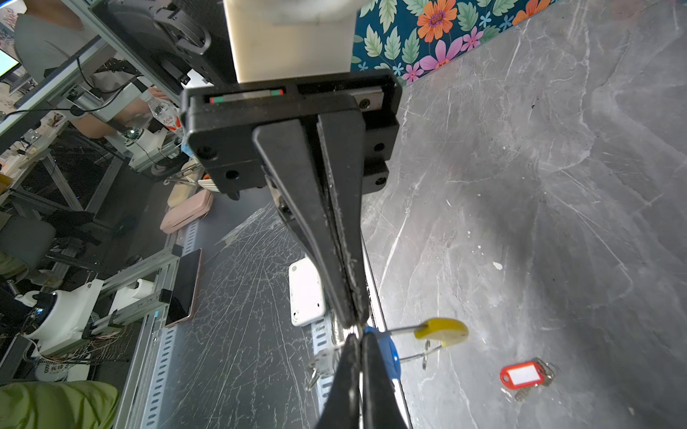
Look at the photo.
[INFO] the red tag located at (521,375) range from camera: 29.2cm.
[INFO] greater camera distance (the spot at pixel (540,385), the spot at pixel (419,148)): The spot at pixel (419,148).
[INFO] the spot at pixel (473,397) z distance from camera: 30.1cm.
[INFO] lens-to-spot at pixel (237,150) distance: 10.3cm.
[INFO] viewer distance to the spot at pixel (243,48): 8.8cm.
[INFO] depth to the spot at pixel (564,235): 34.6cm.
